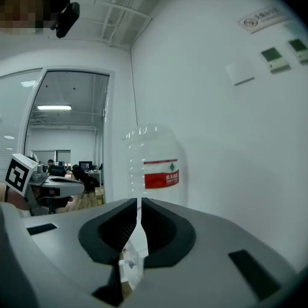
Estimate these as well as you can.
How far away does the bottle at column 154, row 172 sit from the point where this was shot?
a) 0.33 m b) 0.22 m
a) 0.33 m
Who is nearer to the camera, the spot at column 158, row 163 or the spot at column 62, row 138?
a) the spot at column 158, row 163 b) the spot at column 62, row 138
a) the spot at column 158, row 163
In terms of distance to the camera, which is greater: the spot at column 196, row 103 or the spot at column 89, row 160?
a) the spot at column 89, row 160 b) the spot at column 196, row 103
a) the spot at column 89, row 160
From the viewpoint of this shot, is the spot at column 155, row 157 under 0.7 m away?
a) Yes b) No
a) Yes
